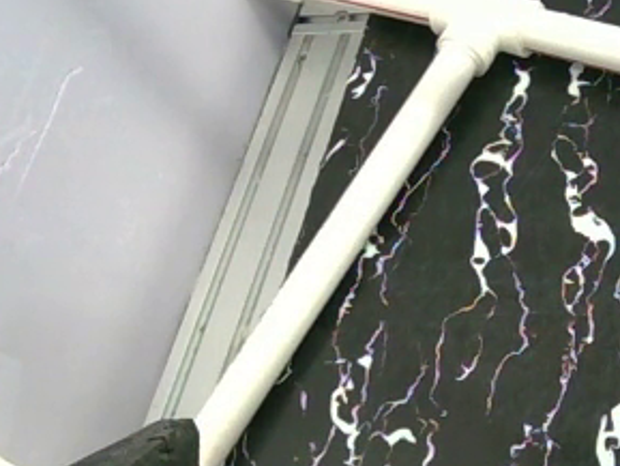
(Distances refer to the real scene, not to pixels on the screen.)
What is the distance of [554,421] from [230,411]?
172 millimetres

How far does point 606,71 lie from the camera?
0.538 metres

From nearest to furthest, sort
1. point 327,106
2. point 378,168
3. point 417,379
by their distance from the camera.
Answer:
1. point 417,379
2. point 378,168
3. point 327,106

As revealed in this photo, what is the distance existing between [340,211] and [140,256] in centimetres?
13.4

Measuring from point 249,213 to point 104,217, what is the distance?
0.101 metres

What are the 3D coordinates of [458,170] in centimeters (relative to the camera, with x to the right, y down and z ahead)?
(8.7, -3.6, 54.5)

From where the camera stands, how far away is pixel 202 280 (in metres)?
0.622

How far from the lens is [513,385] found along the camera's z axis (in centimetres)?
45.6

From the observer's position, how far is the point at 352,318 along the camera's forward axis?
1.704 ft

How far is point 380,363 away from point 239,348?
0.110 metres

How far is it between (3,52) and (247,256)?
18.4 cm

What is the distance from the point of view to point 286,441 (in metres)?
0.496

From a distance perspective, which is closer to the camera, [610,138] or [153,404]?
[610,138]

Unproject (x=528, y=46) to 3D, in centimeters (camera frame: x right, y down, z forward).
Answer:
(13.0, -11.1, 55.1)

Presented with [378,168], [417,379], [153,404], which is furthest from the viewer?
[153,404]

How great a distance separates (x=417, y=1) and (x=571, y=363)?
0.852ft

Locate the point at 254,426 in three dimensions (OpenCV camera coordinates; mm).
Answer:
(-29, 105, 510)

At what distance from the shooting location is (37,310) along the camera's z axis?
1.741 ft

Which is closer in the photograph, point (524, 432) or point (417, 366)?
point (524, 432)

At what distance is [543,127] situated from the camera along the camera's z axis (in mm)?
535

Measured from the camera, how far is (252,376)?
1.661ft

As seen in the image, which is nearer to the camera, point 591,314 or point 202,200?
point 591,314

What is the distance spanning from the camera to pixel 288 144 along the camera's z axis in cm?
64.7
